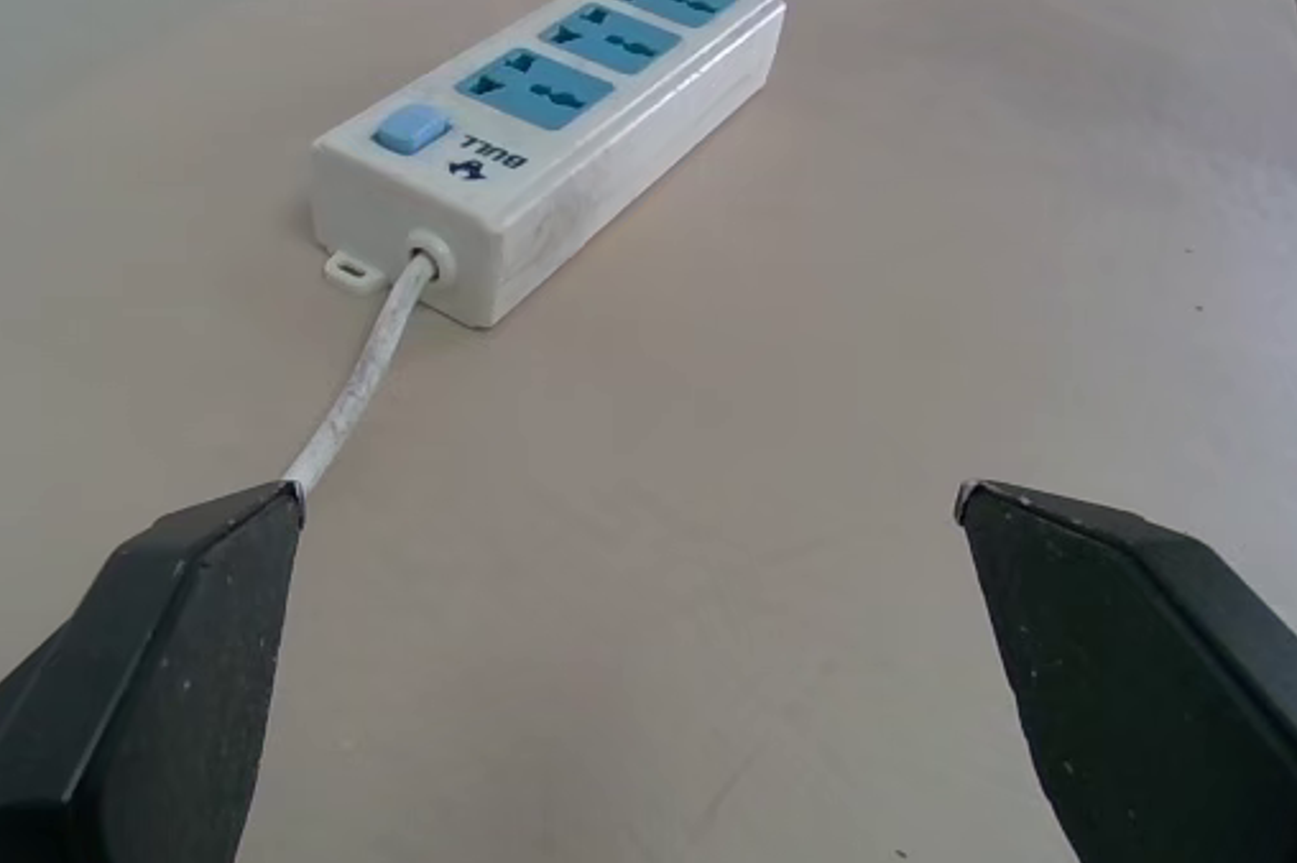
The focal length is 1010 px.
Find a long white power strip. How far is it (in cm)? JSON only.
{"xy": [506, 154], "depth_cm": 24.6}
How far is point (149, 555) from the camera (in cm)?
7.7
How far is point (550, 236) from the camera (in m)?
0.253
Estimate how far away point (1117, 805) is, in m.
0.076
